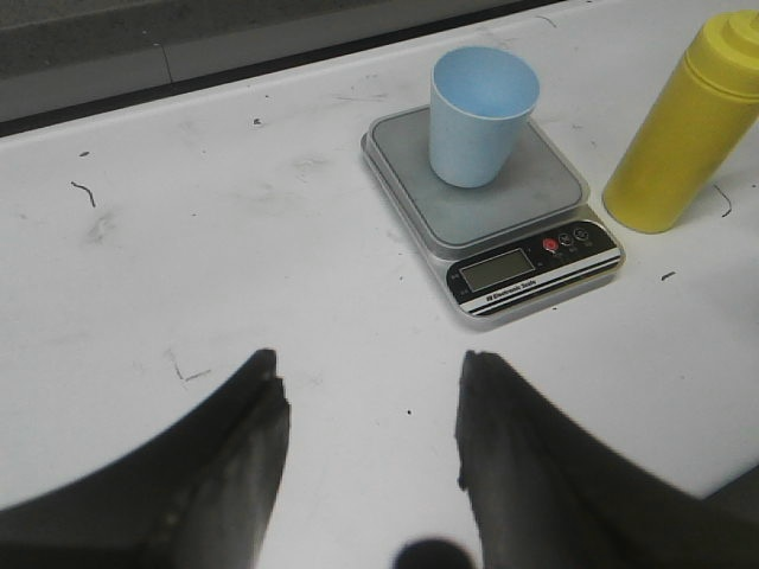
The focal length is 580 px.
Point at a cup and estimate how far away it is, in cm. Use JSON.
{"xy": [483, 97], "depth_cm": 43.7}
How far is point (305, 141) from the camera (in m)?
0.523
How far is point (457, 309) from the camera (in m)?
0.411
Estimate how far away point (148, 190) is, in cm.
47.9
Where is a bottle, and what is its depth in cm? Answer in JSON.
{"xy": [705, 107], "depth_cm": 38.5}
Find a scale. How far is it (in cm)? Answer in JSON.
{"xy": [515, 245], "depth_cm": 44.3}
